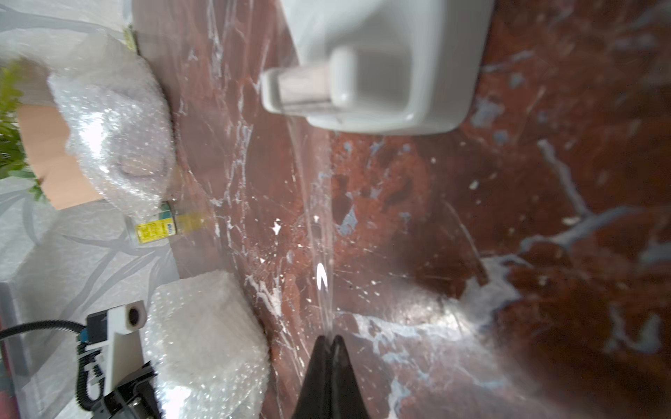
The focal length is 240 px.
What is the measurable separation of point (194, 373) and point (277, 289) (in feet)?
0.308

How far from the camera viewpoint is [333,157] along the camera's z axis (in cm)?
11.8

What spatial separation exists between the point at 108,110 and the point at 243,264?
0.239m

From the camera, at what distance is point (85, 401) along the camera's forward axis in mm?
266

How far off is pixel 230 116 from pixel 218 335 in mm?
186

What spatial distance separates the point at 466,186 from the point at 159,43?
0.395m

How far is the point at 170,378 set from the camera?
0.193 metres

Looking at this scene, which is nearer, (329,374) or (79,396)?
(329,374)

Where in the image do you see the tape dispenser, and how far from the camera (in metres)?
[385,73], 0.051 metres

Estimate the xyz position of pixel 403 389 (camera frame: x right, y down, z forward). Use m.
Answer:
(0.038, 0.084, 0.118)

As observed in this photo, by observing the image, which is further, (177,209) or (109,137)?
(177,209)

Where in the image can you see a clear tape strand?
[314,224]

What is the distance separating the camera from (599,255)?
0.058 m

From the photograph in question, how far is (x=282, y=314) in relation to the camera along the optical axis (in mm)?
207

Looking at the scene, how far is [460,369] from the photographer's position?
9.3 cm

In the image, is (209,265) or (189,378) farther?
(209,265)

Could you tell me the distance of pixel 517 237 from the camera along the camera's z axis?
0.227 feet

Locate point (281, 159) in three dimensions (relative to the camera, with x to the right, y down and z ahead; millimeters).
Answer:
(-30, -31, 153)

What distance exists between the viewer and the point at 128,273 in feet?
2.297
